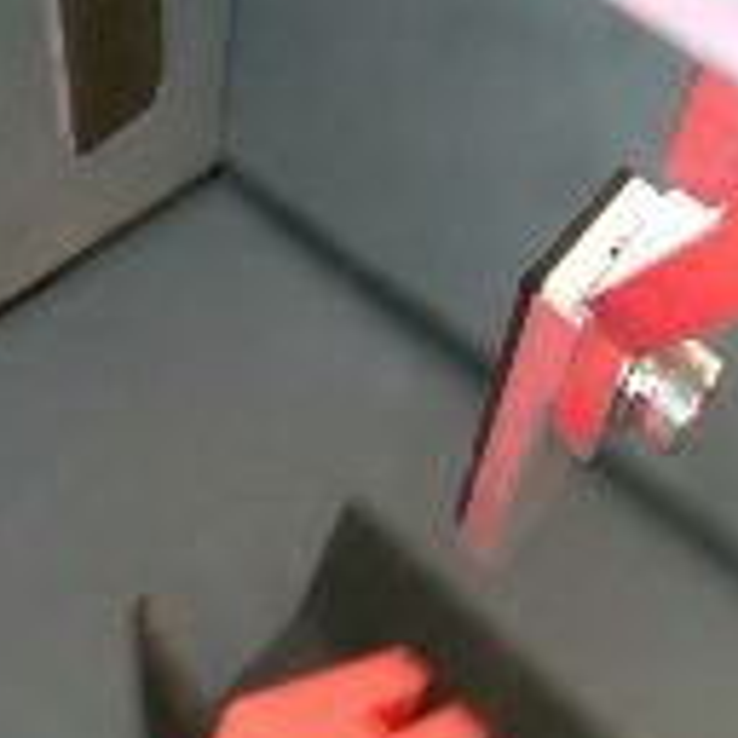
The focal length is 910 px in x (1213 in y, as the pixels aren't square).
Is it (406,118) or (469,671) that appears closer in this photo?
(469,671)

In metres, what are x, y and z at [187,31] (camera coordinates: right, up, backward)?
(-0.104, 0.145, -0.518)

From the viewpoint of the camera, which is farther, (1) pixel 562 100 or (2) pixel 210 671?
(1) pixel 562 100

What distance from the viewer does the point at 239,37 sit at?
0.536m

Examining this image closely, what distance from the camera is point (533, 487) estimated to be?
0.124 meters

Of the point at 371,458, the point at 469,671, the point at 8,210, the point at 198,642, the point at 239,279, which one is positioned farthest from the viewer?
the point at 239,279

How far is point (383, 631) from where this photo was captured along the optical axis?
33.0 cm

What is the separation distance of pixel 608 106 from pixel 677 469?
0.428ft

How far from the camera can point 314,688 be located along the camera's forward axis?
0.268 meters

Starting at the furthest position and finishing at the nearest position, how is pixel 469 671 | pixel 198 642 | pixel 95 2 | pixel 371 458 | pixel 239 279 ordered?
pixel 239 279
pixel 371 458
pixel 198 642
pixel 469 671
pixel 95 2

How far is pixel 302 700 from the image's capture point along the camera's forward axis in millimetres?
259

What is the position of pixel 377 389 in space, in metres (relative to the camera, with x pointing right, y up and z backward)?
(0.003, -0.008, -0.439)

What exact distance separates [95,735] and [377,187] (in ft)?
0.861

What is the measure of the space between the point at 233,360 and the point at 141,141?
121 millimetres

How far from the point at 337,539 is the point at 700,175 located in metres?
0.252

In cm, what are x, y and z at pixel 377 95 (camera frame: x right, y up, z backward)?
(0.3, 10.8, -49.2)

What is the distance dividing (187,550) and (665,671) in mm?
190

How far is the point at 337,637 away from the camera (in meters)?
0.337

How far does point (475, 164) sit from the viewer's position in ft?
1.524

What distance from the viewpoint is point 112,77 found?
0.157m

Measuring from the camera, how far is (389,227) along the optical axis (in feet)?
1.563

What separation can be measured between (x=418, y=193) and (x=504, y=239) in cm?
5.0
